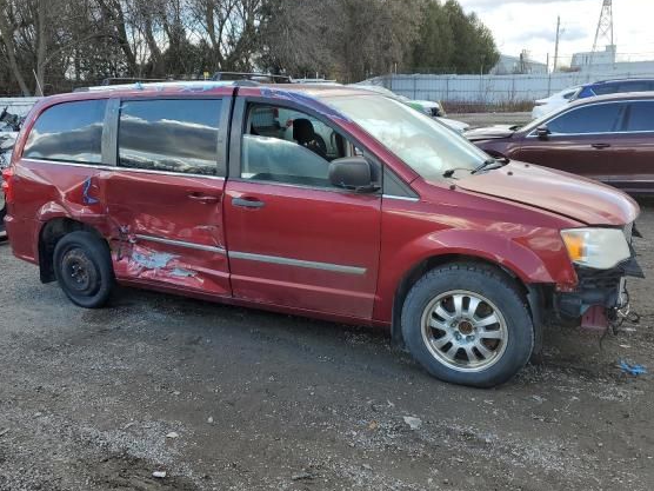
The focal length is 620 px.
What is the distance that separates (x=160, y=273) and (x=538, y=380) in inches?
109

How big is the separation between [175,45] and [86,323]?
1147 inches

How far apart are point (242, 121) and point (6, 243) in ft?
16.4

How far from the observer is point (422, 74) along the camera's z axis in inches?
1699

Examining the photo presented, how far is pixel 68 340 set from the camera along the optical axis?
14.9 feet

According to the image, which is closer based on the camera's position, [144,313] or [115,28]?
[144,313]

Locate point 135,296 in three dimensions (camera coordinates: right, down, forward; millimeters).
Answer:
(-1707, 451, 5486)

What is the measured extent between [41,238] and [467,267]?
364 cm

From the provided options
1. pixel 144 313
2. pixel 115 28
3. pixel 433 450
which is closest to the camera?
pixel 433 450

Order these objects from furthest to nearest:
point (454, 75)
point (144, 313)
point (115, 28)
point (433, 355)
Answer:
point (454, 75), point (115, 28), point (144, 313), point (433, 355)

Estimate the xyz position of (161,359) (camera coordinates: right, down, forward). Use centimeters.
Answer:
(-112, 77, 419)

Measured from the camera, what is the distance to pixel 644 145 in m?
8.38

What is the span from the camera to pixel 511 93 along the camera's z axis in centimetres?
3888

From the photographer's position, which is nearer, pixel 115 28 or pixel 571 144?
pixel 571 144

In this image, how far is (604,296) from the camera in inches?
138

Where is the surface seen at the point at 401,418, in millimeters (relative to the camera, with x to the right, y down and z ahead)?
(409, 948, 3412)

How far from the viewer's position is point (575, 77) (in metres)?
38.1

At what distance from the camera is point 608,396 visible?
11.8ft

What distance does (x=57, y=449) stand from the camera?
318 cm

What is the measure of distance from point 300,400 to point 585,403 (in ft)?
5.28

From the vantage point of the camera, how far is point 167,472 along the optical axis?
9.79ft

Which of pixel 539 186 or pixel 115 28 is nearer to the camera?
pixel 539 186

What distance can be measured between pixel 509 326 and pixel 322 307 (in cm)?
119
